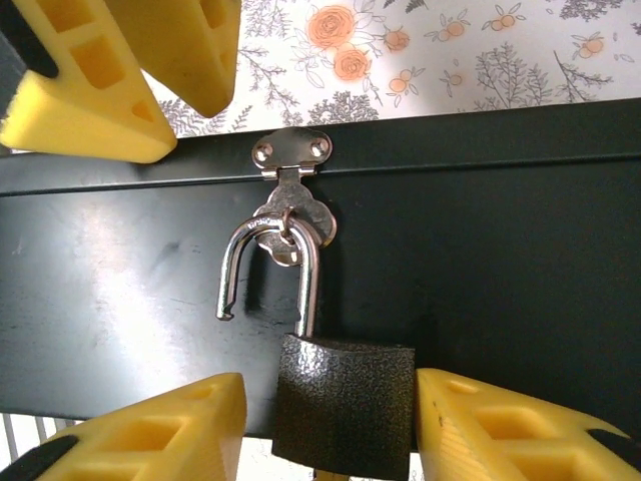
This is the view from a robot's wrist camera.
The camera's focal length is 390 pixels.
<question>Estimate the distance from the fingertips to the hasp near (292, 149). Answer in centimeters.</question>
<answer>6.3 centimeters</answer>
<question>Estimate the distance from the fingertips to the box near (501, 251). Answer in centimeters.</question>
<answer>5.3 centimeters</answer>
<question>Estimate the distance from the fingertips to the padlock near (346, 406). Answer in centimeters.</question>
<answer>1.3 centimeters</answer>
